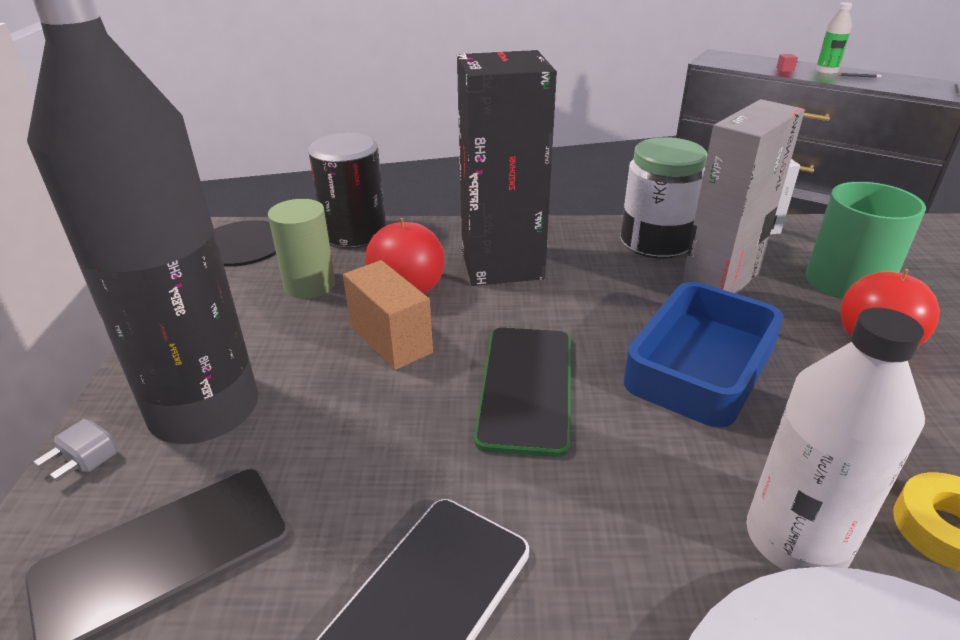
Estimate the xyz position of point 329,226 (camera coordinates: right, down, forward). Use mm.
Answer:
(-167, -104, 740)

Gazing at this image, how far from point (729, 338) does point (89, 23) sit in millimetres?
536

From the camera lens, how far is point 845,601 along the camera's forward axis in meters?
0.389

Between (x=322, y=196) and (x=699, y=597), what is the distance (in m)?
0.532

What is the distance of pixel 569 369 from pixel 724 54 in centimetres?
186.3

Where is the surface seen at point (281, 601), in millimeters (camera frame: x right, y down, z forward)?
(-121, 171, 406)

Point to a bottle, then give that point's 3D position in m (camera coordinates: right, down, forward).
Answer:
(839,446), at (0.191, 0.067, 0.354)

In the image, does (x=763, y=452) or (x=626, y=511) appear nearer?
(x=626, y=511)

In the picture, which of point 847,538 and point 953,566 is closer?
point 847,538

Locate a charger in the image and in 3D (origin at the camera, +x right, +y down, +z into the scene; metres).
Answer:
(80, 449), at (-0.286, 0.093, 0.478)

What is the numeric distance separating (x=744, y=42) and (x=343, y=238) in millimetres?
3304

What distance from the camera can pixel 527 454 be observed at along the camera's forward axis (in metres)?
0.498

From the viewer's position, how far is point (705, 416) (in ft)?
1.706

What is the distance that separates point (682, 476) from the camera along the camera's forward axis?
482 mm

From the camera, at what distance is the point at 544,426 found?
0.513 meters

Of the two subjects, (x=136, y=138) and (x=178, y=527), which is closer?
(x=136, y=138)

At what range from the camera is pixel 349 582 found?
416 millimetres

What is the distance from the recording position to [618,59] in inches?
129.33

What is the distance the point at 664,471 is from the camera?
48.6cm
